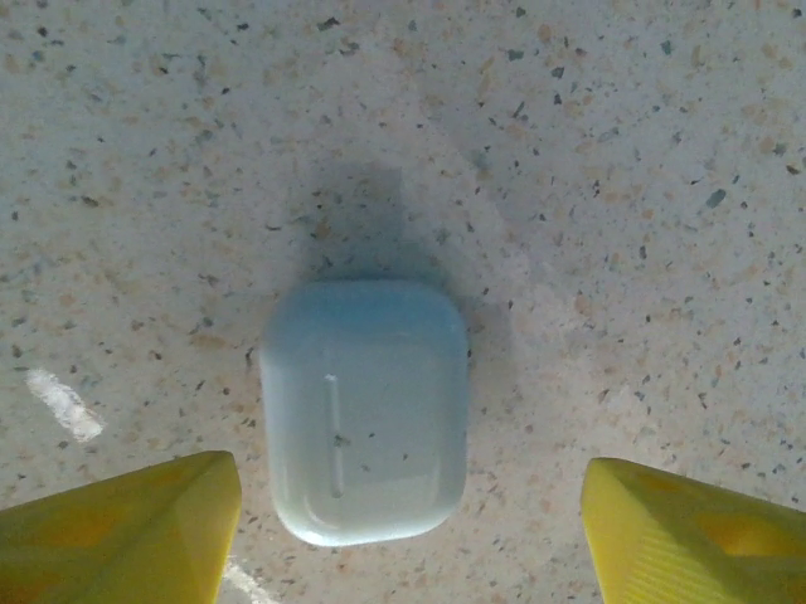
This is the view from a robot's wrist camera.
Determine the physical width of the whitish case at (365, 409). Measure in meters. ~0.044 m
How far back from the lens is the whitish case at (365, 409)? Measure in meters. ~0.100 m
